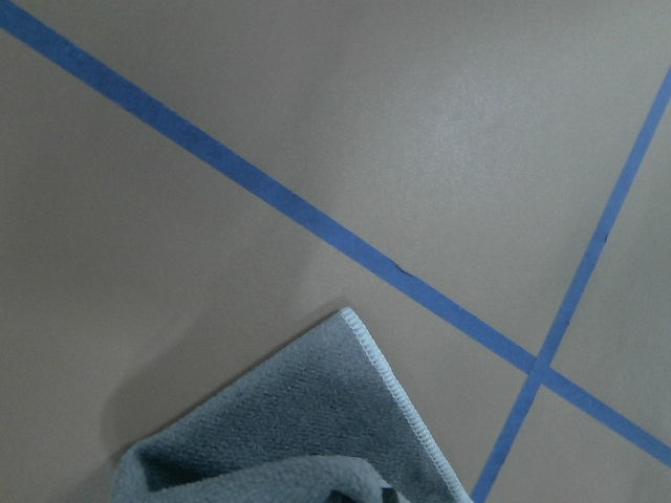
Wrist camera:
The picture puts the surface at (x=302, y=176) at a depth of 210 millimetres.
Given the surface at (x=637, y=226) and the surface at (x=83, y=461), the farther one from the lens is the surface at (x=637, y=226).
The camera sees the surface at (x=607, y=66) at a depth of 266 millimetres.
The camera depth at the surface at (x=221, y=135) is 199 millimetres.
